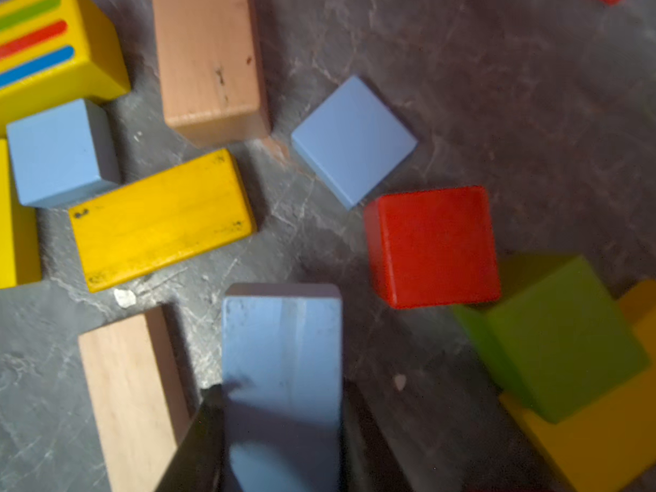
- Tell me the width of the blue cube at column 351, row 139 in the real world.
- Measured across, the blue cube at column 351, row 139 comes to 3.0 centimetres.
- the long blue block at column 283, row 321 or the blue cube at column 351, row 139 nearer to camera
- Comparing the long blue block at column 283, row 321 with the blue cube at column 351, row 139, the nearer to the camera is the long blue block.
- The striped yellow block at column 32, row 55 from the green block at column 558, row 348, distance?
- A straight line from the striped yellow block at column 32, row 55 to the green block at column 558, row 348 would be 17.1 centimetres long.
